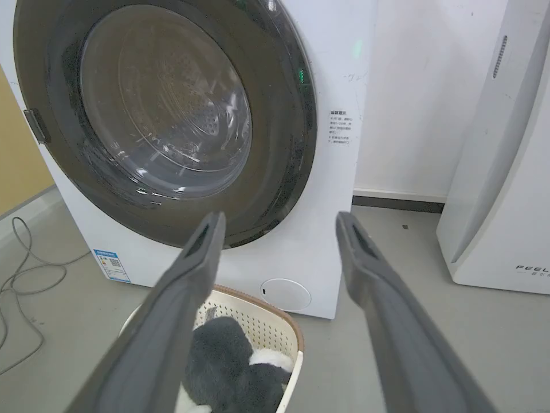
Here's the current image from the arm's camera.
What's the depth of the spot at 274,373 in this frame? It's roughly 0.480m from the lens.
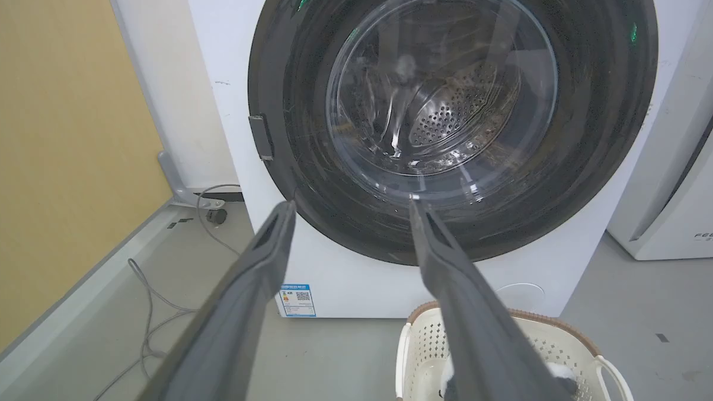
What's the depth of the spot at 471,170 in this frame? It's roughly 0.465m from the lens.
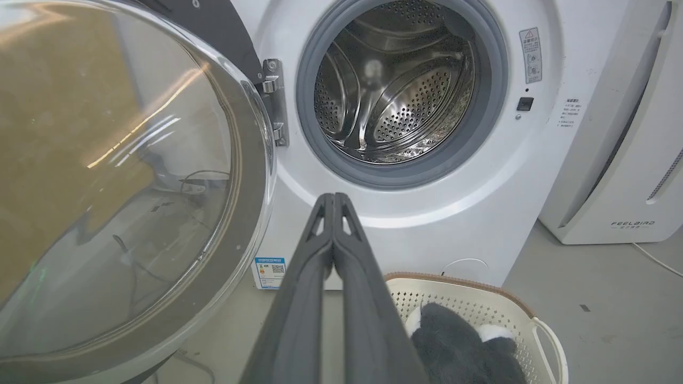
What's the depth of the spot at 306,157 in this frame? It's roughly 0.474m from the lens.
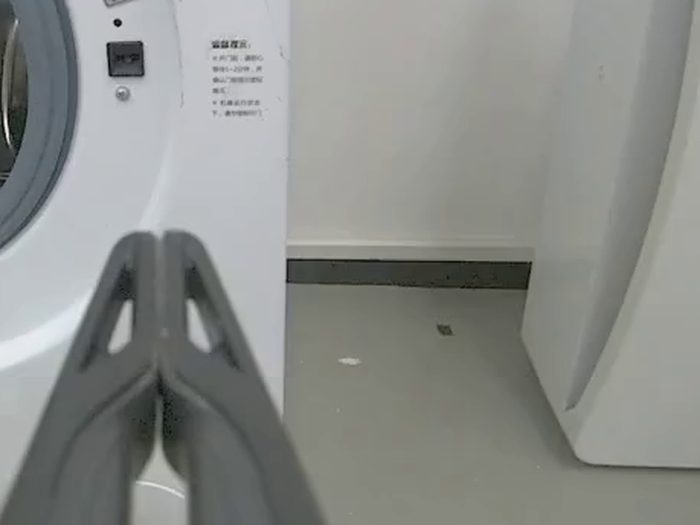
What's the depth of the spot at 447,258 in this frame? It's roughly 1.093m from the lens.
